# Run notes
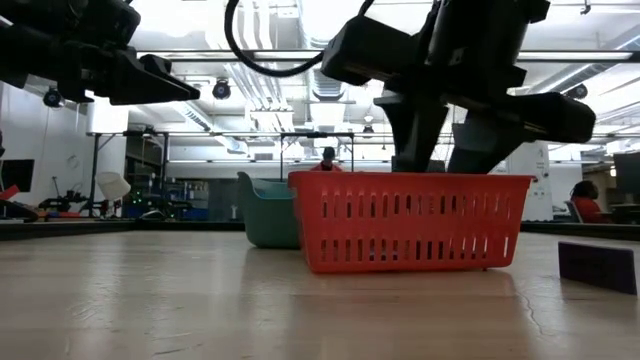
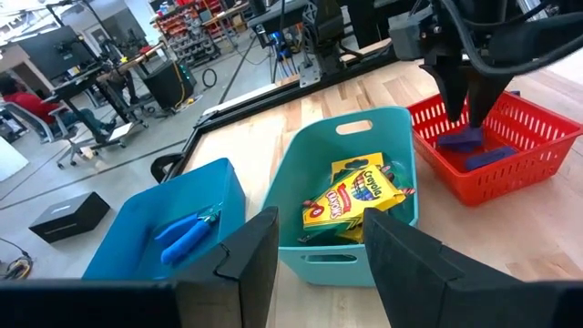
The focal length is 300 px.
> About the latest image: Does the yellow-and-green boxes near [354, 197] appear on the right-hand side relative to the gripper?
yes
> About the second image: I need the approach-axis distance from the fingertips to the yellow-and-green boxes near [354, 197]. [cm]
17.3 cm
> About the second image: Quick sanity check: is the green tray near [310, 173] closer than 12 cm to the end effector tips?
no
